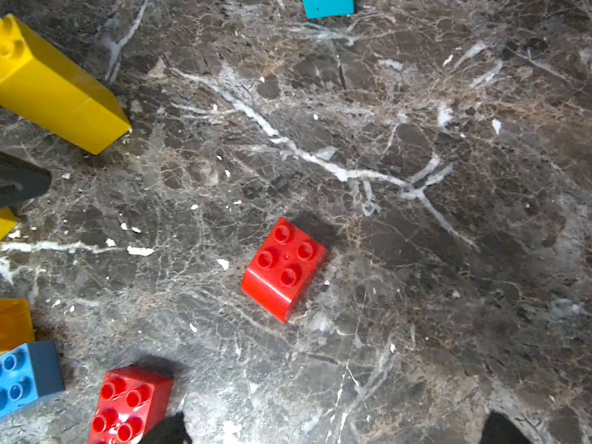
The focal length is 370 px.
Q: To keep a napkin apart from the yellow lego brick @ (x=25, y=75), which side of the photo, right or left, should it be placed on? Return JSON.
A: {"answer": "right"}
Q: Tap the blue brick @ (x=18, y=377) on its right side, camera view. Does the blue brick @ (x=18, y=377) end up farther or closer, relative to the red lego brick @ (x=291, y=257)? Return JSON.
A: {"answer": "farther"}
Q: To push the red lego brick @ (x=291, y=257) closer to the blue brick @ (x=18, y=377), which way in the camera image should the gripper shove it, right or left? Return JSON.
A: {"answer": "left"}
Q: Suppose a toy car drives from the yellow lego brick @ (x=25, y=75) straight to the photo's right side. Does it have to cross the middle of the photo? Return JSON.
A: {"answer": "yes"}
